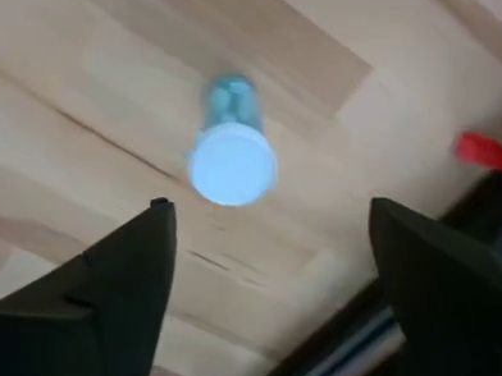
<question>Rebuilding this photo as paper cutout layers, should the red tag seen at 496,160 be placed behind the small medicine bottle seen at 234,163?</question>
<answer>Yes.</answer>
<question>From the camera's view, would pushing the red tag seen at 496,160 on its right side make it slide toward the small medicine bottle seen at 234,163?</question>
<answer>Yes.</answer>
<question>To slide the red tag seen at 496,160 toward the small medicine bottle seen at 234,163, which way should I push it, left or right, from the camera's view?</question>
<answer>Left.</answer>
